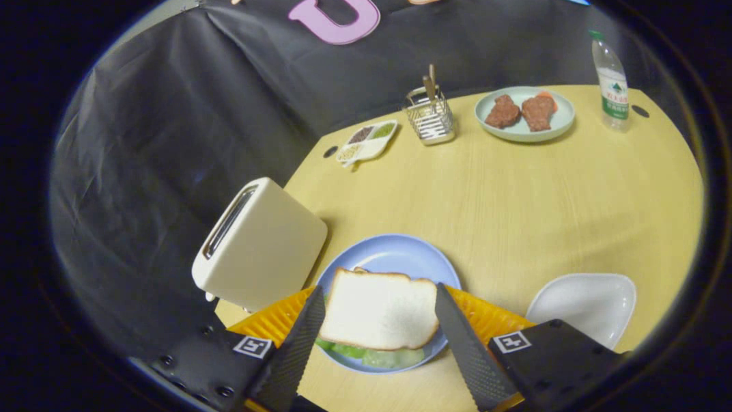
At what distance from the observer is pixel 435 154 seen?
403 mm

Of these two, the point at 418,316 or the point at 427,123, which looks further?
the point at 427,123

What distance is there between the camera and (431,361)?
176mm

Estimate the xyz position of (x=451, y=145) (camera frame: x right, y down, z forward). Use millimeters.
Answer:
(163, -133, 394)

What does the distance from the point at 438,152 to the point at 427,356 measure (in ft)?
1.261

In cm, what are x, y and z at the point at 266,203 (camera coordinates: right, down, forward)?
(-15.1, -0.5, 31.6)

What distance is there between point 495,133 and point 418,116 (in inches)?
5.77

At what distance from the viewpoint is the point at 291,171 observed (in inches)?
38.20

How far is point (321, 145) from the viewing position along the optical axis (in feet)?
2.611

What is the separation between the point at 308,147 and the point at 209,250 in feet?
2.730

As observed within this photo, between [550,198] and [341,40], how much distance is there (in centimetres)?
83.5

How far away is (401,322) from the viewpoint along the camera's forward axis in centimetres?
19.6

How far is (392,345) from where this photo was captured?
180 mm

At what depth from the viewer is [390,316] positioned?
206 mm

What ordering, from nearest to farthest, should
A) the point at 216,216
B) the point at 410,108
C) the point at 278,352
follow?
1. the point at 278,352
2. the point at 410,108
3. the point at 216,216

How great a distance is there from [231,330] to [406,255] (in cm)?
23.2

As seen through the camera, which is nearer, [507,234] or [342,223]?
[507,234]

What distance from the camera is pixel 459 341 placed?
0.273 ft

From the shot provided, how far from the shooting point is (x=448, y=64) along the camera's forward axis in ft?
1.701

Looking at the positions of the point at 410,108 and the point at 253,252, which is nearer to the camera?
the point at 253,252

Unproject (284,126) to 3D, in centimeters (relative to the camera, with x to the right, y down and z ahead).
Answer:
(-38.6, -42.3, 93.7)

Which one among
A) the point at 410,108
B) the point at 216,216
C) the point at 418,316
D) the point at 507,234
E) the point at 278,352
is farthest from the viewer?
the point at 216,216

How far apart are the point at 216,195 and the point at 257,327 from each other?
0.853 meters
